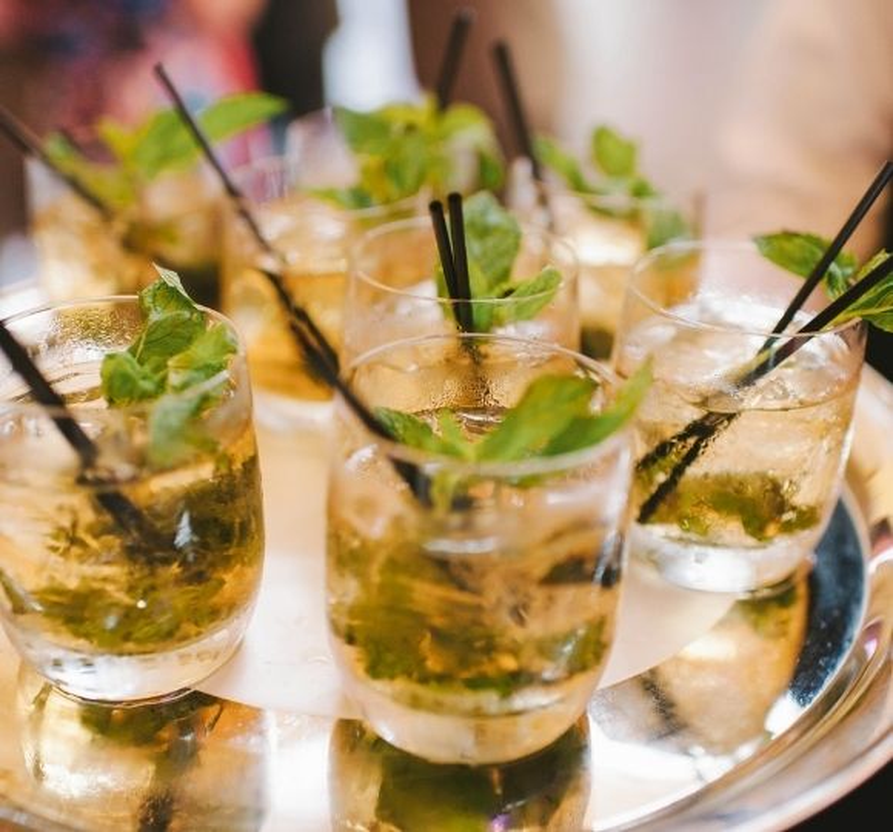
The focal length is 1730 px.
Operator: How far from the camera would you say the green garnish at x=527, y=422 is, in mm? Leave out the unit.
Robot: 402
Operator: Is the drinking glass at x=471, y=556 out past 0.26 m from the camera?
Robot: Yes
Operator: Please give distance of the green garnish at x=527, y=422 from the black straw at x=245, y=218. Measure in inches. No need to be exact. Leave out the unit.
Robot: 8
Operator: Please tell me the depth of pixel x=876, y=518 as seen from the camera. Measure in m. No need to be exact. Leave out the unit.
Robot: 0.54
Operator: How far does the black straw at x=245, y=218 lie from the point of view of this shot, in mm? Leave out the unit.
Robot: 586
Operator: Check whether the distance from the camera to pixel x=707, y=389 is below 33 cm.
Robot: No
